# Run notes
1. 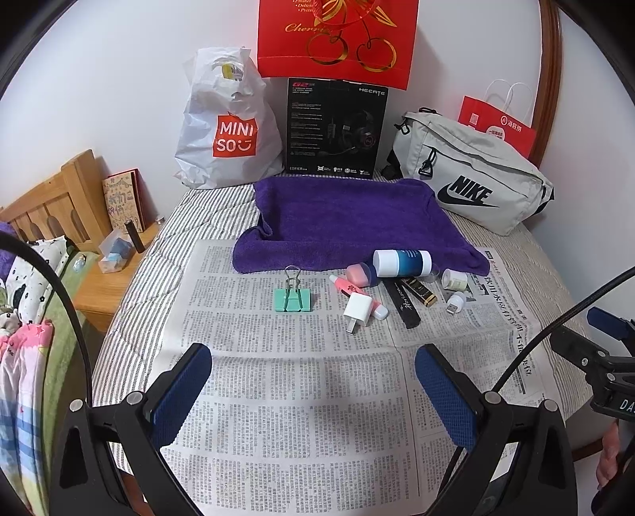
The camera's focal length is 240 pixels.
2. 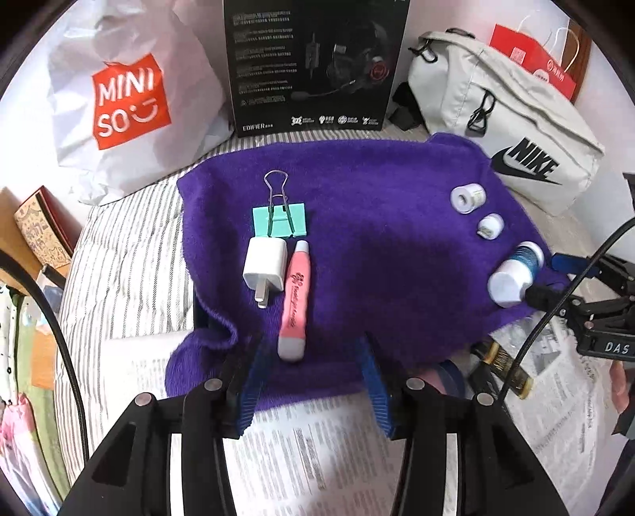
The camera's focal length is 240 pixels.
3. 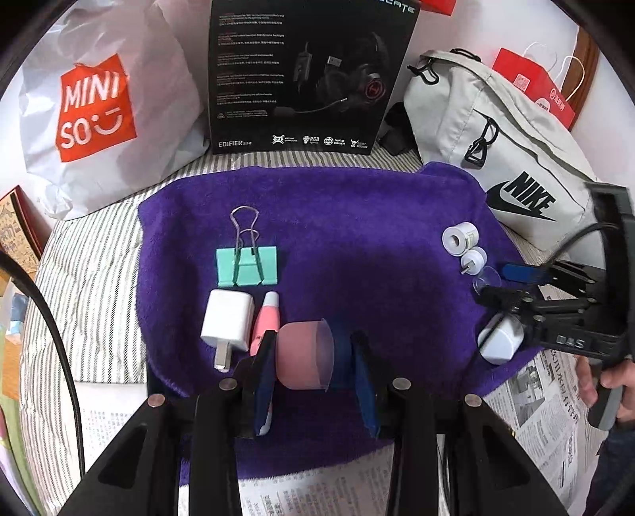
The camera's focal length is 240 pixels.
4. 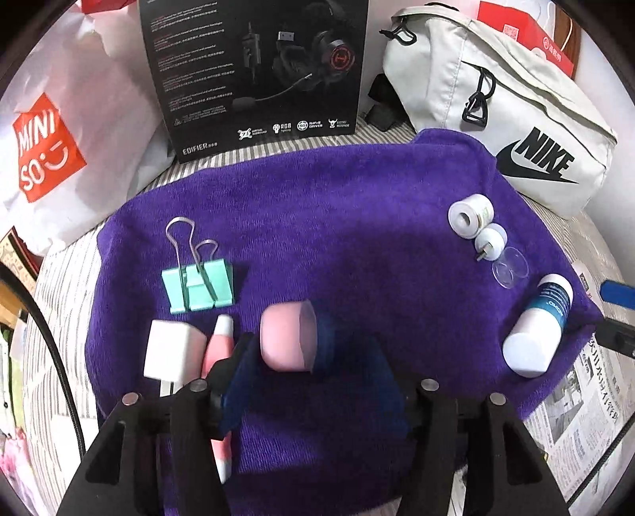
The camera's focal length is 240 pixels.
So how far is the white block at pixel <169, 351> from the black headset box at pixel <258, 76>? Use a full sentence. The black headset box at pixel <258, 76> lies at a distance from the white block at pixel <169, 351> of about 0.237 meters.
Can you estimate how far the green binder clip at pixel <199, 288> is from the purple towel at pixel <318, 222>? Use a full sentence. As the crow flies, the purple towel at pixel <318, 222> to the green binder clip at pixel <199, 288> is 0.091 meters.
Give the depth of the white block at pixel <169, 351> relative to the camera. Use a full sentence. The white block at pixel <169, 351> has a depth from the camera of 0.095 meters.
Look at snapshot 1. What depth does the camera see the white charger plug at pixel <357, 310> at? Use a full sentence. The z-distance from the camera to the white charger plug at pixel <357, 310> is 0.261 meters.
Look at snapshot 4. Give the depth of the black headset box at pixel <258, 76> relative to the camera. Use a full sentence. Seen from the camera, the black headset box at pixel <258, 76> lies at a depth of 0.169 meters.
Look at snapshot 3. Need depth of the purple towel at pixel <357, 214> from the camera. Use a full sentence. From where the picture was taken, the purple towel at pixel <357, 214> is about 0.221 meters away.
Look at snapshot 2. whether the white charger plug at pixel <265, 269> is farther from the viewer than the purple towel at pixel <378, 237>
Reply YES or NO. NO
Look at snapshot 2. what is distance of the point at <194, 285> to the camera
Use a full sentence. The distance from the camera to the point at <194, 285> is 0.137 meters.
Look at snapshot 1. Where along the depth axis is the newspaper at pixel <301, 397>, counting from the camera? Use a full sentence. The newspaper at pixel <301, 397> has a depth from the camera of 0.210 meters.
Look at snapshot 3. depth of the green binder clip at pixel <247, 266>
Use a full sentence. The range from the camera to the green binder clip at pixel <247, 266> is 0.161 meters.
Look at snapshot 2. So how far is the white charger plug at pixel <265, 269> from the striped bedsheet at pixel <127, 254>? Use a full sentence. The distance from the white charger plug at pixel <265, 269> to the striped bedsheet at pixel <127, 254> is 0.161 meters.
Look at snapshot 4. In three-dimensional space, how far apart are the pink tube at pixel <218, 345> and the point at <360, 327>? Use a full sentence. The distance of the pink tube at pixel <218, 345> from the point at <360, 327> is about 0.076 meters.
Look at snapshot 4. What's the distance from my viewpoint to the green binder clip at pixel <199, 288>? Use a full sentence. The photo places the green binder clip at pixel <199, 288> at a depth of 0.128 meters.
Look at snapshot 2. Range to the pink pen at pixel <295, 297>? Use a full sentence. The camera sees the pink pen at pixel <295, 297> at a depth of 0.160 meters.
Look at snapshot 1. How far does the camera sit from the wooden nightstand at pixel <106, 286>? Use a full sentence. The estimated depth of the wooden nightstand at pixel <106, 286> from the camera is 0.496 meters.
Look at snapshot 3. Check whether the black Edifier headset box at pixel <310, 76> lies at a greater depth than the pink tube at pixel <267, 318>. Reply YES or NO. YES
